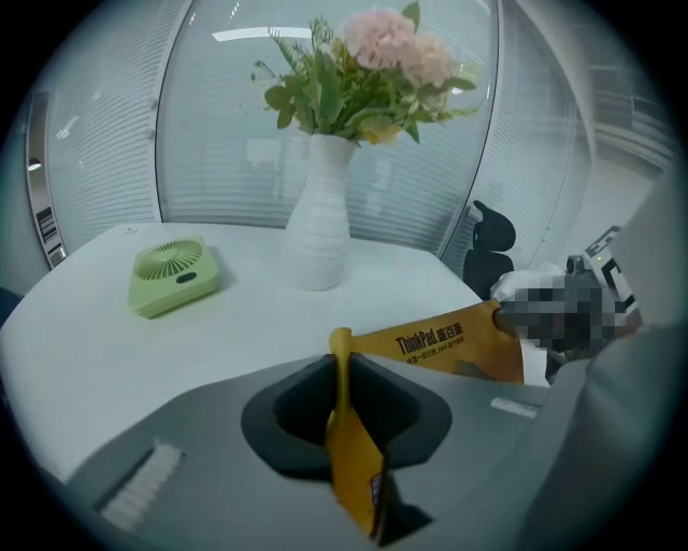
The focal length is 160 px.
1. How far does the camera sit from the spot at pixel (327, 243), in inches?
About 8.0in
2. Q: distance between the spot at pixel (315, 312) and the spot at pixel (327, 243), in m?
About 0.092m
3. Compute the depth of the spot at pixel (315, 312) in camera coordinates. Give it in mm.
About 210mm
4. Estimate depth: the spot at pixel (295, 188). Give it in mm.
About 410mm
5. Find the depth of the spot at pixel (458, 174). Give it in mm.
About 456mm
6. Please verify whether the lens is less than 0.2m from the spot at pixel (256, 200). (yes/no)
No
